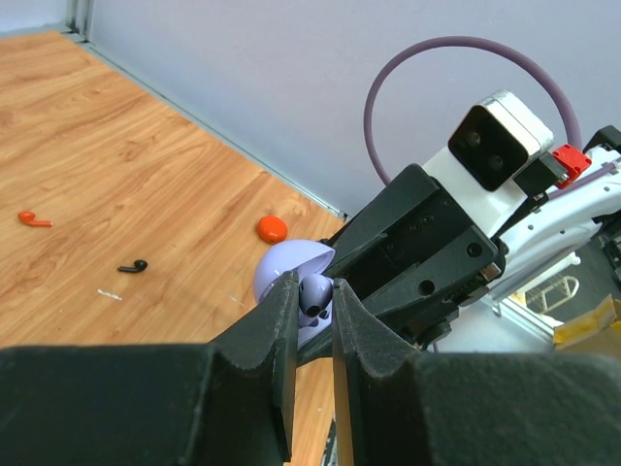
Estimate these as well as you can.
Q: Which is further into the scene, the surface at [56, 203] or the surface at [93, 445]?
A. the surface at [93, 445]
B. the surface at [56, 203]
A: B
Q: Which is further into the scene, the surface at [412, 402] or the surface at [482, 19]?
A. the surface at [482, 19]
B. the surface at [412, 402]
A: A
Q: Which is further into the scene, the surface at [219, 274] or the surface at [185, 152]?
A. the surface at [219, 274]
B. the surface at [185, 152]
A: B
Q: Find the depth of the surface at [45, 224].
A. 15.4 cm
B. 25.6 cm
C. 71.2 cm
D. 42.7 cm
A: D
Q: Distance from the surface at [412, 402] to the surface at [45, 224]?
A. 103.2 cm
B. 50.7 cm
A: B
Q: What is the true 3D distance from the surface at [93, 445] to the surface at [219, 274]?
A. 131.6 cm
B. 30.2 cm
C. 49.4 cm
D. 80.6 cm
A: C
